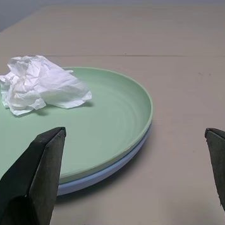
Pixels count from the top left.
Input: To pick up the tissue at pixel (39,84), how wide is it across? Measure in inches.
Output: 2.1in
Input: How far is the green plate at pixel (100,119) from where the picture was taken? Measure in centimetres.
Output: 23.9cm
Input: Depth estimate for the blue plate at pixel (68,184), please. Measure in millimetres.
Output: 158mm
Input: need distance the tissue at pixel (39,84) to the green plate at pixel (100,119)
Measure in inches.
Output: 2.8in
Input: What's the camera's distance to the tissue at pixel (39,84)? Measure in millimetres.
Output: 248mm
